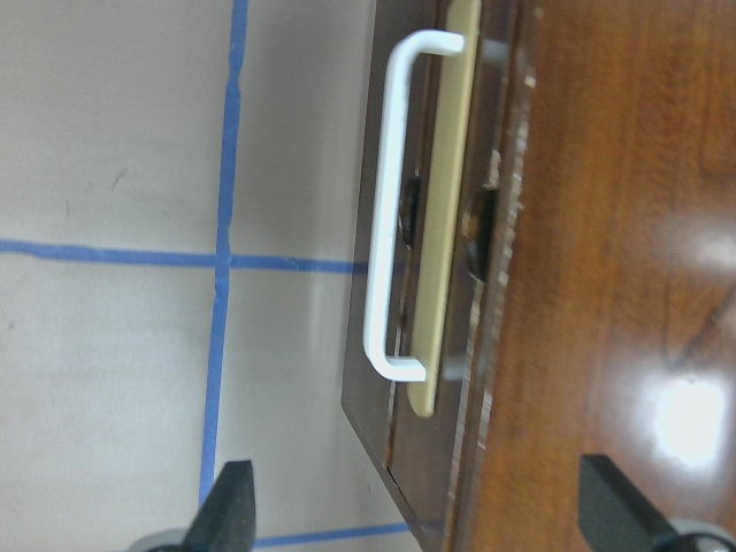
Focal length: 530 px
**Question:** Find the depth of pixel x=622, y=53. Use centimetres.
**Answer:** Roughly 21 cm.

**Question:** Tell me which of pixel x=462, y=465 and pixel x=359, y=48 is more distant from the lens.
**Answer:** Pixel x=359, y=48.

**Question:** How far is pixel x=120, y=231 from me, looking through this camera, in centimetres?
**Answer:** Roughly 35 cm.

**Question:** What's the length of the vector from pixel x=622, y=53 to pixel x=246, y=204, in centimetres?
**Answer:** Roughly 25 cm.

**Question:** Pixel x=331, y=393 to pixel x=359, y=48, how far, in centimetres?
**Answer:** Roughly 26 cm.

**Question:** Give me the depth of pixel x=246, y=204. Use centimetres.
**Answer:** Roughly 37 cm.

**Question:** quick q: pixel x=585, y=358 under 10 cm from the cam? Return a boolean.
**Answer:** False

